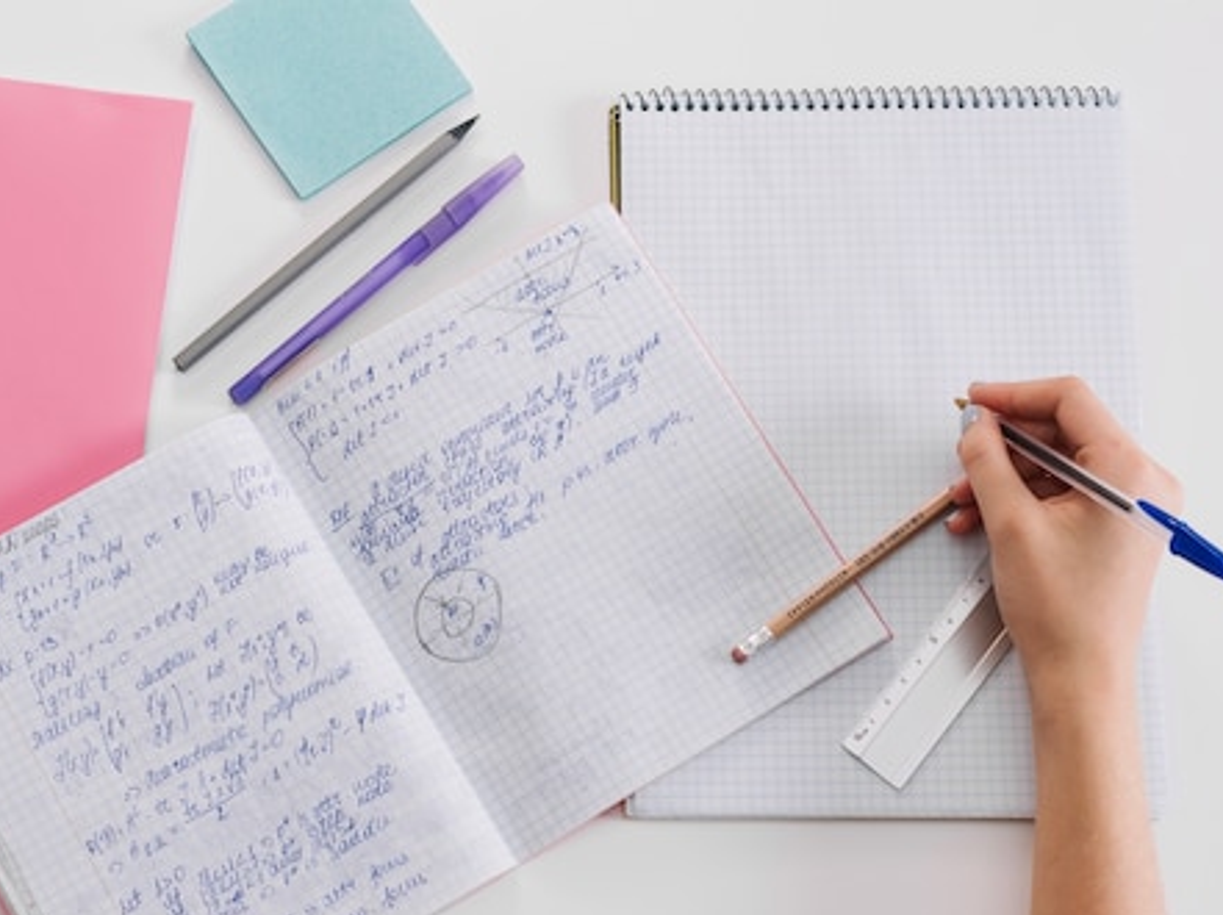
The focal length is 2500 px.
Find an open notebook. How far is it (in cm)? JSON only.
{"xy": [353, 647], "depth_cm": 97.5}
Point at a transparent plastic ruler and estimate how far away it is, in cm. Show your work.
Pixel: (933, 683)
Opposite edges: (874, 772), (988, 561)
Size in pixels = √((988 - 874)² + (772 - 561)²) = 240 px
Physical size ≈ 9.3 cm
Distance = focal length × physical size / size in pixels = 2500 × 9.3 / 240 = 96.9 cm
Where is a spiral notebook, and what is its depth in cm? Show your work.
Pixel: (883, 361)
Opposite edges: (877, 816), (888, 90)
Size in pixels = √((888 - 877)² + (816 - 90)²) = 726 px
Physical size ≈ 29.3 cm
Distance = focal length × physical size / size in pixels = 2500 × 29.3 / 726 = 100.9 cm
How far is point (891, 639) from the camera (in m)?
0.981
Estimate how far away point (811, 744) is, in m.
0.974
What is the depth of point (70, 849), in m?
0.962
